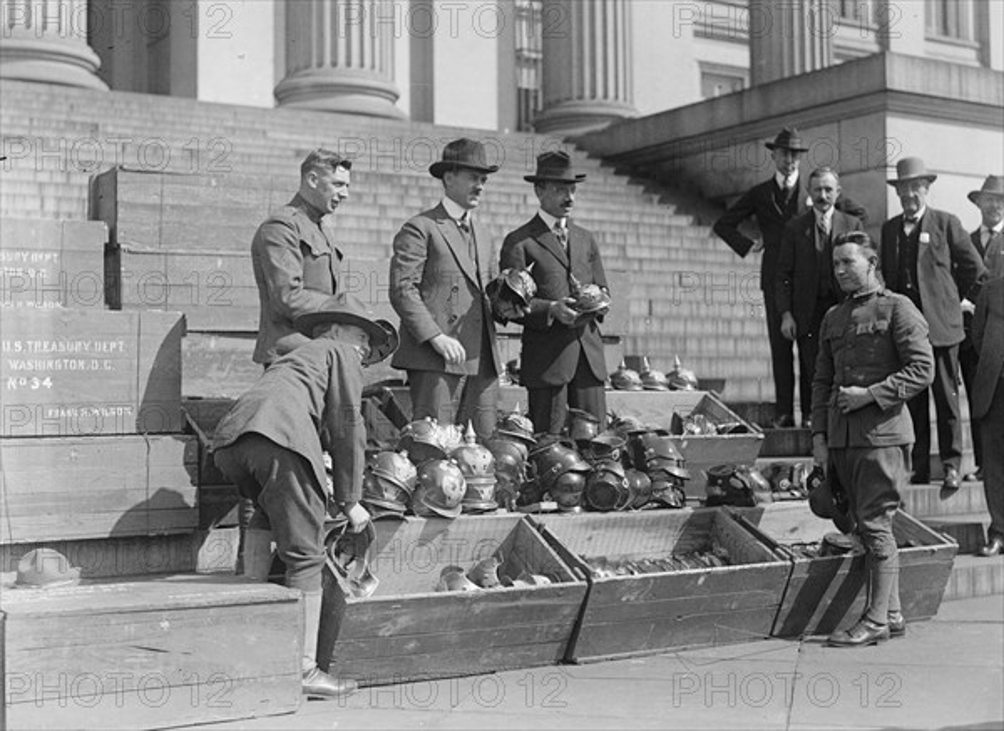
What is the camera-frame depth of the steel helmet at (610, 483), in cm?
828.1
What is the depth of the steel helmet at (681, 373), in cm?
1132.8
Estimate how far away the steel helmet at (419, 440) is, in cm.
795.3
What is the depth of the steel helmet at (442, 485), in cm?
760.5
